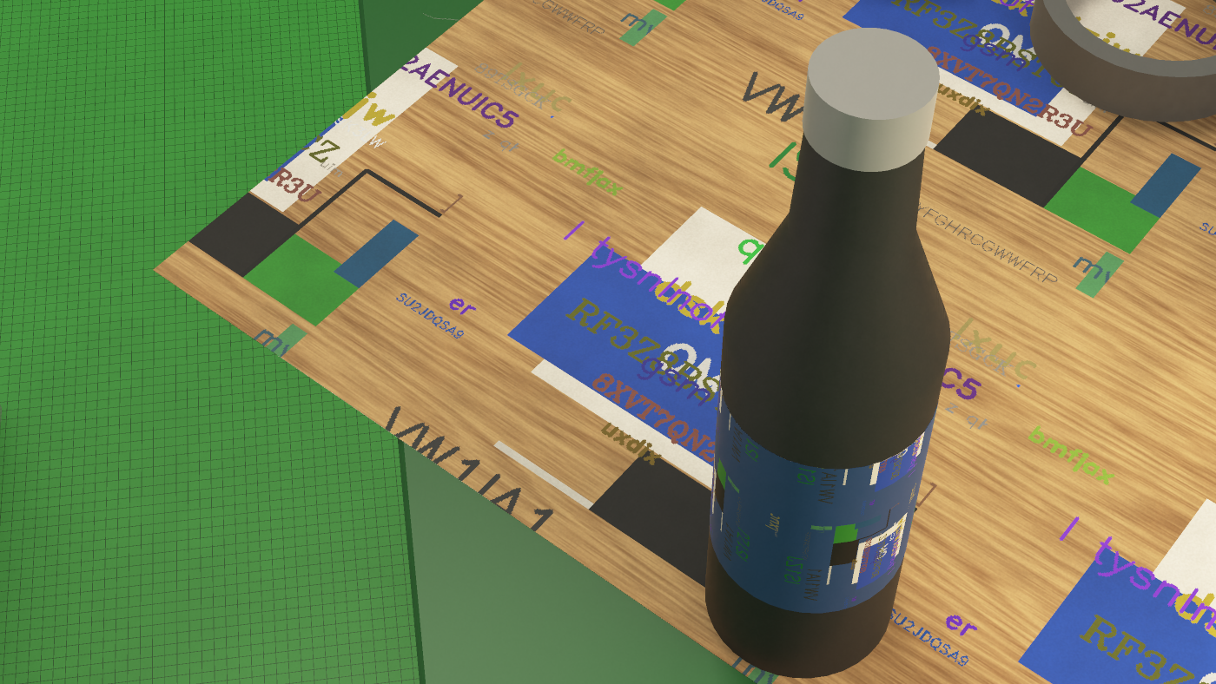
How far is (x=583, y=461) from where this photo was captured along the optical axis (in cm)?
66.3

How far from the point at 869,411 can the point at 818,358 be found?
0.02 meters

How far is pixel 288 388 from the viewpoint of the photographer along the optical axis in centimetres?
143.2

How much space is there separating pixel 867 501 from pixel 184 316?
40.03 inches

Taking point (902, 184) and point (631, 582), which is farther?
point (631, 582)

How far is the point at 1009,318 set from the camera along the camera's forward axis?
0.70 m

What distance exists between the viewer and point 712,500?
1.911 ft

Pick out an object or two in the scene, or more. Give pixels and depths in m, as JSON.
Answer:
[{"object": "bottle", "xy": [830, 375], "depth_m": 0.497}]

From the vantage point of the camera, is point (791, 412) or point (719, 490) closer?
point (791, 412)

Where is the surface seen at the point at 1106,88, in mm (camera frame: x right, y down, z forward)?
(191, -98, 756)

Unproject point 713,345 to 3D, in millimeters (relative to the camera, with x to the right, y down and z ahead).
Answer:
(37, 1, 693)

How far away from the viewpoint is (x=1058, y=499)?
2.142ft

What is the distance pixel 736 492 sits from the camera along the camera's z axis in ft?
1.82

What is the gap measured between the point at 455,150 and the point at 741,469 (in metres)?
0.25

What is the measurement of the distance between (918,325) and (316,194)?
30.9 cm

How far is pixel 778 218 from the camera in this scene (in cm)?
73.0

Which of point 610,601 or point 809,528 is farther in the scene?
point 610,601

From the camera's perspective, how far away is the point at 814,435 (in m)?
0.51
